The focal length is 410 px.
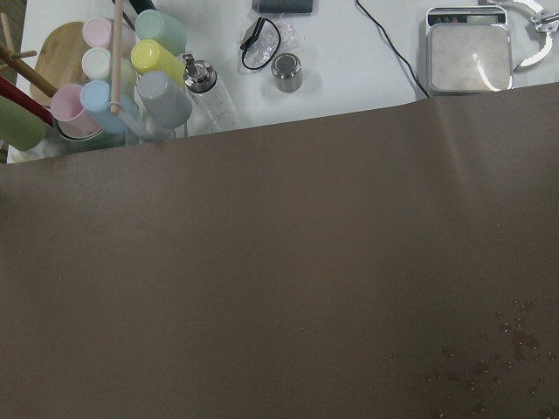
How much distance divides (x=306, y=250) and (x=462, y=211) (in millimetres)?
233

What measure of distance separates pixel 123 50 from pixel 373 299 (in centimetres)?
57.7

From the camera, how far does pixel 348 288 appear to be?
1.913 ft

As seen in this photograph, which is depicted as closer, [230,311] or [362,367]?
[362,367]

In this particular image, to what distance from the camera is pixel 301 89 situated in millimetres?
799

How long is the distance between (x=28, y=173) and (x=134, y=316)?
33.1 centimetres

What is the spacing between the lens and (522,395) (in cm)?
51.7

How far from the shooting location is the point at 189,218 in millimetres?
647

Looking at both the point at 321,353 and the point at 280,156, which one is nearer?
the point at 321,353

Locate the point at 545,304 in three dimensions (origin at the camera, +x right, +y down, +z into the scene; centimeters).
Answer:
(35.5, 12.4, 54.1)

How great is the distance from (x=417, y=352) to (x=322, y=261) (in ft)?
0.58

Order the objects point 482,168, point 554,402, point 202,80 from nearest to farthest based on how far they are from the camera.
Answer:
point 554,402, point 482,168, point 202,80

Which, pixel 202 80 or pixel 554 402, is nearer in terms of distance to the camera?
pixel 554 402

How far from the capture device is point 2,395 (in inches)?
24.14

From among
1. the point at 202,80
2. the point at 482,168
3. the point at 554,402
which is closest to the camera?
the point at 554,402

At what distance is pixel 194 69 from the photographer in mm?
633

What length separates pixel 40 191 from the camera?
0.70m

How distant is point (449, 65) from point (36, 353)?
838 millimetres

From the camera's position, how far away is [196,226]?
0.64 m

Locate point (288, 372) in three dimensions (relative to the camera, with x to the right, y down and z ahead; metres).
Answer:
(0.012, 0.223, 0.565)

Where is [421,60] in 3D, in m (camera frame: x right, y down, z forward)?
(0.269, -0.288, 0.773)

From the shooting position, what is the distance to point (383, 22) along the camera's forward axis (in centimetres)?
81.5

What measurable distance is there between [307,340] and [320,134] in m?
0.32
